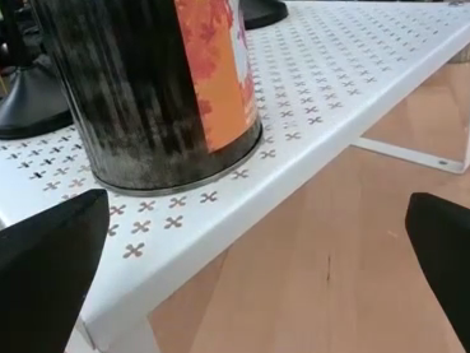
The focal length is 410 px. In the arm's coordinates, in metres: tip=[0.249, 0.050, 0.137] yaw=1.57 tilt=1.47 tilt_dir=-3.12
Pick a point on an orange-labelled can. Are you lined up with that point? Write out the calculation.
Orange-labelled can: pixel (157, 43)
Spot straight below the gripper: below the image
Error right in the image: about -0.023 m
Error up in the image: about 0.035 m
Image right, in the arm's axes = (cos(yaw), sin(yaw)) = (cos(1.57), sin(1.57)) = (0.001, 1.000)
Image up, in the arm's axes = (-sin(yaw), cos(yaw)) = (-1.000, 0.001)
Move = error right * image right + error up * image up = -0.023 * (0.001, 1.000) + 0.035 * (-1.000, 0.001) = (-0.035, -0.023) m
Target = tip + move = (0.249, 0.050) + (-0.035, -0.023) = (0.214, 0.027) m
Distance to move = sqrt((-0.035)^2 + (-0.023)^2) = 0.042 m
Lined up (within 0.02 m)? 0.042 >= 0.02, so no
